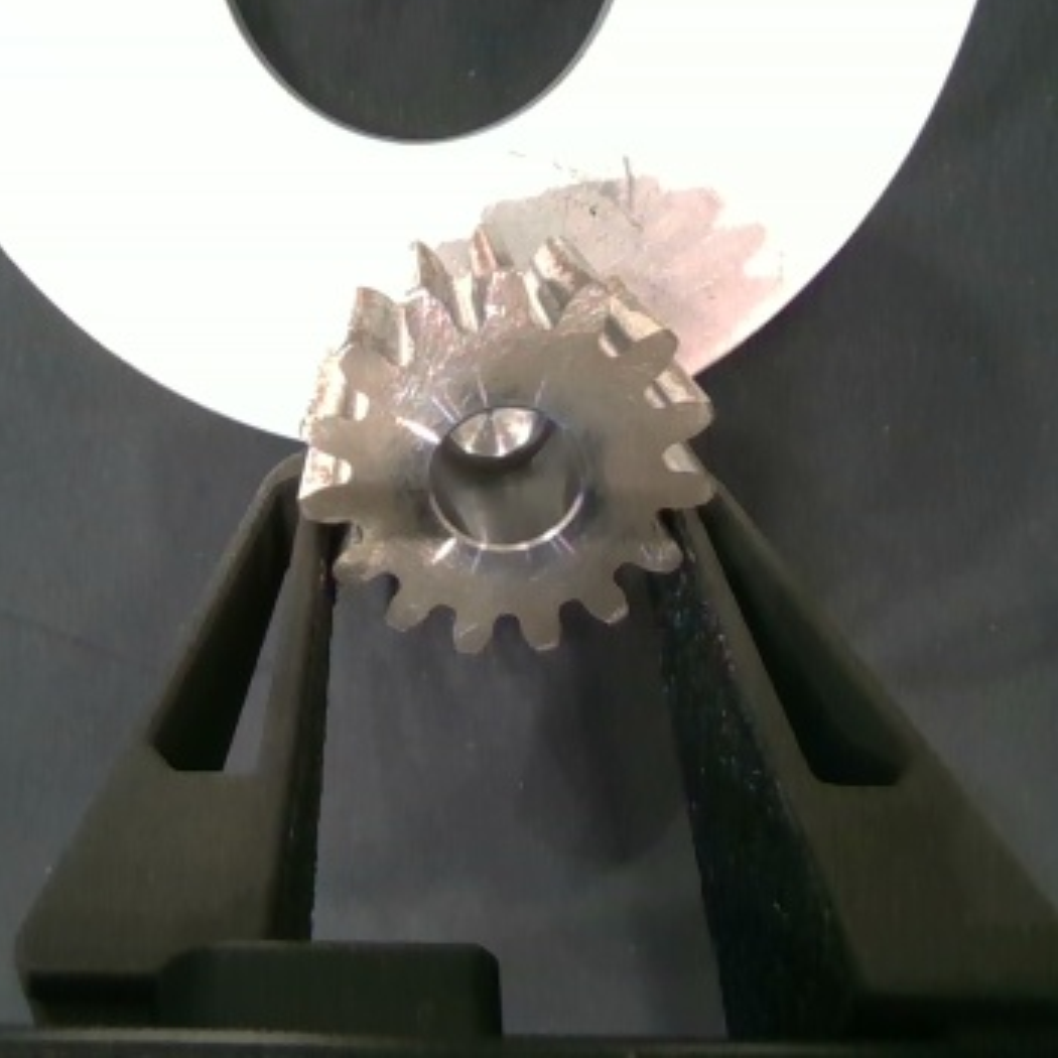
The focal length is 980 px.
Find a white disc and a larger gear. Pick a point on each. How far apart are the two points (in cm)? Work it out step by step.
White disc: pixel (194, 210), depth ≈ 13.3 cm
Larger gear: pixel (509, 409), depth ≈ 10.6 cm
Gap in the image plane ≈ 5.0 cm
Depth gap = 13.3 - 10.6 = 2.7 cm
Straight-line distance = sqrt(gap in the image plane^2 + depth gap^2) = sqrt(5.0^2 + 2.7^2) = 5.7 cm
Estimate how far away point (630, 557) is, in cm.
10.7
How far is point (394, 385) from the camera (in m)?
0.098
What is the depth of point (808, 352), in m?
0.147
